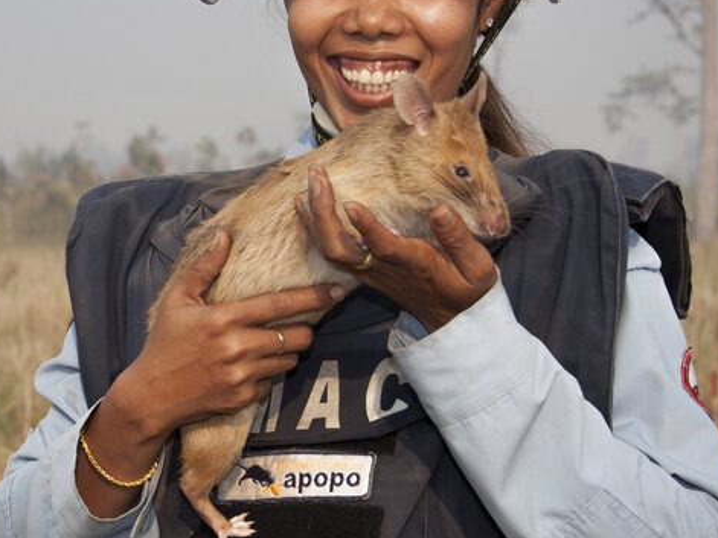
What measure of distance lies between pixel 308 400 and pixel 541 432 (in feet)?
1.57

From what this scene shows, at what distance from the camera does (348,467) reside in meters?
1.90

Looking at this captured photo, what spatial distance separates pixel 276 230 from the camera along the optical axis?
86.0 inches

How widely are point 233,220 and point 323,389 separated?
1.47 feet

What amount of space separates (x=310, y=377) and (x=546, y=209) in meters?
0.53

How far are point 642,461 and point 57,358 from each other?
3.94 feet

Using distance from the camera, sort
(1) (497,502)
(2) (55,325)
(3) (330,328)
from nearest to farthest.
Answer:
(1) (497,502)
(3) (330,328)
(2) (55,325)

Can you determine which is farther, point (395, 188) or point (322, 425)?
point (395, 188)

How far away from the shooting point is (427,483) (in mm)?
1888

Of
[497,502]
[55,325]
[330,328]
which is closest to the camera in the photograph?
[497,502]

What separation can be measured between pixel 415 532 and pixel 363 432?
0.18m

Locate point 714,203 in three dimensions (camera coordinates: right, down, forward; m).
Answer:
(6.81, -1.26, 20.92)

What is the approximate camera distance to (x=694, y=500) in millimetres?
1796

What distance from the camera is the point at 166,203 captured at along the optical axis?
2306 millimetres

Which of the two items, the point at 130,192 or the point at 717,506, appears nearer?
the point at 717,506

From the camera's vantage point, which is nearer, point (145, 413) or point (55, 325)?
point (145, 413)

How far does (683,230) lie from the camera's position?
201cm

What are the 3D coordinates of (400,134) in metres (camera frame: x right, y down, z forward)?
(0.09, -0.28, 2.30)

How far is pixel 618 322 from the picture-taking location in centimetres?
186

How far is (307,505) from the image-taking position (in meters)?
1.89

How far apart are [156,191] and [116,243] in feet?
0.55

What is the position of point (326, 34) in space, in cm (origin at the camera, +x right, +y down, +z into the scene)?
(-7, -48, 221)

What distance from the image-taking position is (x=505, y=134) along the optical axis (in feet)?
9.04
